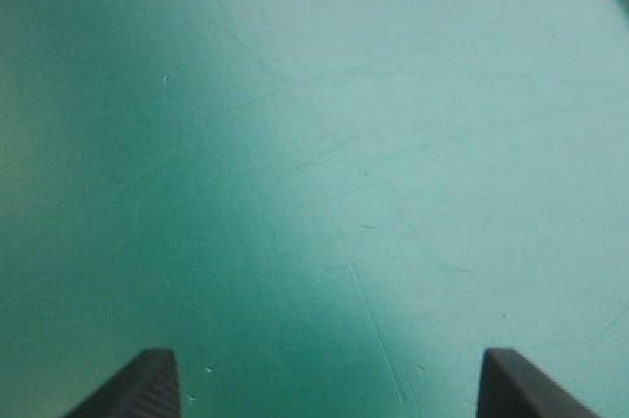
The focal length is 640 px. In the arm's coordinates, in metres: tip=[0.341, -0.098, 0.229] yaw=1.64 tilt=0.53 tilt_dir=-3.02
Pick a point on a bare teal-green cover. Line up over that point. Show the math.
Bare teal-green cover: pixel (243, 142)
Where the gripper would land: (343, 358)
Gap right in the image: about -0.041 m
Gap up in the image: about 0.097 m
Image right, in the arm's axes = (cos(yaw), sin(yaw)) = (cos(1.64), sin(1.64)) = (-0.069, 0.998)
Image up, in the arm's axes = (-sin(yaw), cos(yaw)) = (-0.998, -0.069)
Move = gap right * image right + gap up * image up = -0.041 * (-0.069, 0.998) + 0.097 * (-0.998, -0.069) = (-0.094, -0.048) m
New position = tip + move = (0.341, -0.098) + (-0.094, -0.048) = (0.247, -0.146) m
Distance to move = sqrt((-0.094)^2 + (-0.048)^2) = 0.106 m
Lined up to begin with (within 0.02 m)? 0.106 >= 0.02, so no
